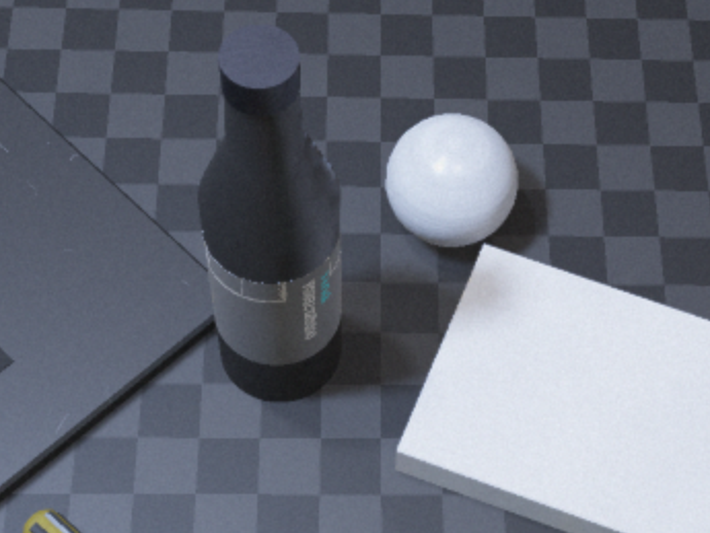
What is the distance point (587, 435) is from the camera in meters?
0.75

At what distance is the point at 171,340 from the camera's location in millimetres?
784

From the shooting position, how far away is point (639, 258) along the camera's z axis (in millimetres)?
823

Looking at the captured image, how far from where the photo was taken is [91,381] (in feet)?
2.53

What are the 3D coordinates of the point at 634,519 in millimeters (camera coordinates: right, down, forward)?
(128, 116, 724)

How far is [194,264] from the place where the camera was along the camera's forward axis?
2.644 ft

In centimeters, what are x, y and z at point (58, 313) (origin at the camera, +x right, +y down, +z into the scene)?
(-14.5, 2.3, 79.1)

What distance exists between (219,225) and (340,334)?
133 millimetres

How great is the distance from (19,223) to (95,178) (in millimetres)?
45

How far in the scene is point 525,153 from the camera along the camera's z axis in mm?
857

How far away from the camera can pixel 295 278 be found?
2.236 feet

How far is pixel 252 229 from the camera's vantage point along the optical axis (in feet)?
2.14
